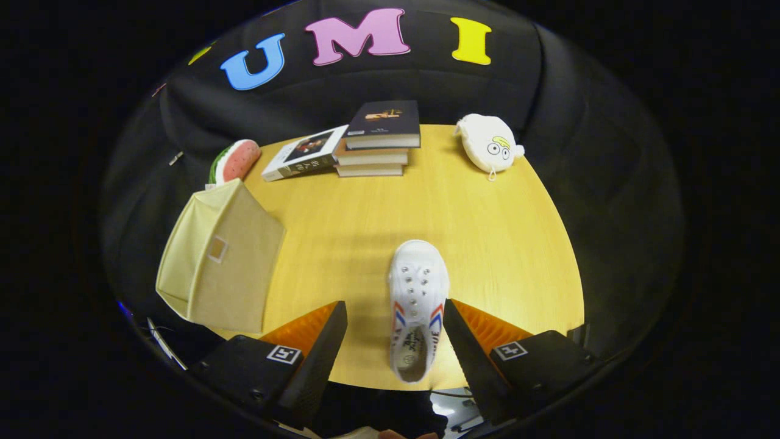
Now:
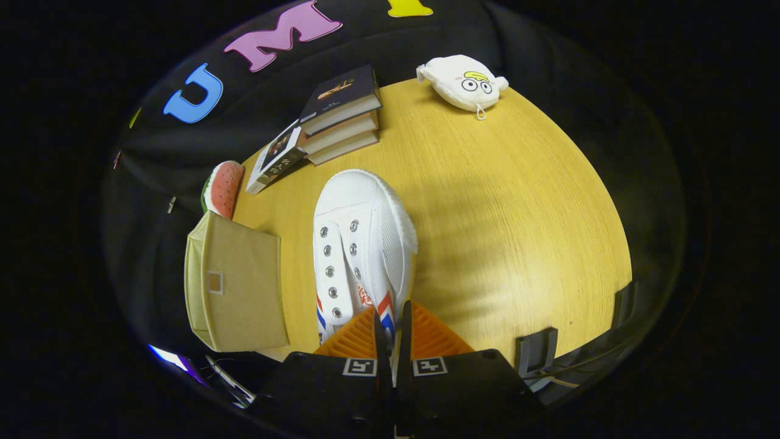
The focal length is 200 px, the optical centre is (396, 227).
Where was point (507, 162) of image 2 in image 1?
[502, 220]
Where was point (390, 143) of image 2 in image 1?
[412, 180]
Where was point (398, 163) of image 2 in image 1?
[416, 199]
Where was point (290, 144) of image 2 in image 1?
[326, 149]
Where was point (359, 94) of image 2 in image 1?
[406, 129]
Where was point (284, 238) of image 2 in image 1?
[290, 231]
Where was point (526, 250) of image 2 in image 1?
[499, 288]
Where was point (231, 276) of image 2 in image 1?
[235, 249]
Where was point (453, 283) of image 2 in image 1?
hidden
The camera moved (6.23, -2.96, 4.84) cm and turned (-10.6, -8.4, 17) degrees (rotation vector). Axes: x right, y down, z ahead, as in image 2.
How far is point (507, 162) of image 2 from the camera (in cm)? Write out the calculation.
In image 1: (502, 220)
Lens distortion: too large to triangulate
Depth by eye ~ 26.5 cm
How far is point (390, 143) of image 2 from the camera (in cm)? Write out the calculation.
In image 1: (412, 180)
Lens distortion: too large to triangulate
Depth by eye ~ 36.2 cm
